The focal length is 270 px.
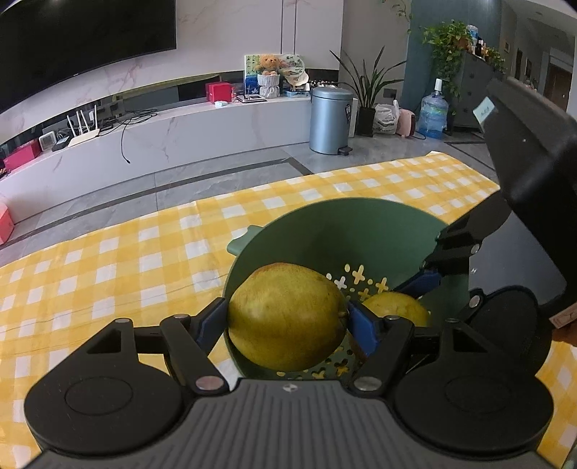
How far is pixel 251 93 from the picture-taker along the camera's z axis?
1.554 meters

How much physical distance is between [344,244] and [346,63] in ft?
6.691

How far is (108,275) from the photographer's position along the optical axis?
0.273 m

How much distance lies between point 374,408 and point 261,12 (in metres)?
1.919

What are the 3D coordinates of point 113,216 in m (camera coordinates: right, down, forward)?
(-0.831, -0.117, 1.074)

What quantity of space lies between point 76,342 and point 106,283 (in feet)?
0.280

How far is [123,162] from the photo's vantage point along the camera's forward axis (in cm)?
124.1

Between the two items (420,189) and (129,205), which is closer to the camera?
(420,189)

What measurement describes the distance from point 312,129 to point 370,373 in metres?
1.667

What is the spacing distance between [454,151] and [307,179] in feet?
6.994

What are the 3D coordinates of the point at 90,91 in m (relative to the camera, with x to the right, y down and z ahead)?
(-1.177, -0.890, 1.075)

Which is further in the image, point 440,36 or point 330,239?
point 440,36

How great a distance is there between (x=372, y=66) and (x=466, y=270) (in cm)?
226.4

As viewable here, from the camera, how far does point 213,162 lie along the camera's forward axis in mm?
1470

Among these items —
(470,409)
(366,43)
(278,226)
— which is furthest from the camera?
(366,43)

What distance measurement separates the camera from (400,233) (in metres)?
0.243

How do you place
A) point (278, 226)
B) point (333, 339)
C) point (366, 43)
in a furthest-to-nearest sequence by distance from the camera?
point (366, 43) > point (278, 226) > point (333, 339)

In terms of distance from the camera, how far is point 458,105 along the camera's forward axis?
2082 mm

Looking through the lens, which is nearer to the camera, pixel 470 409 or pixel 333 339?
pixel 470 409

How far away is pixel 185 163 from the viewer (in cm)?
145.0

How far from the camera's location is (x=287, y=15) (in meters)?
1.316

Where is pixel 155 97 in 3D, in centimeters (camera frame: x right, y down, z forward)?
(-84.3, -90.3, 136.2)

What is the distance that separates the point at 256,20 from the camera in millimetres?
1268
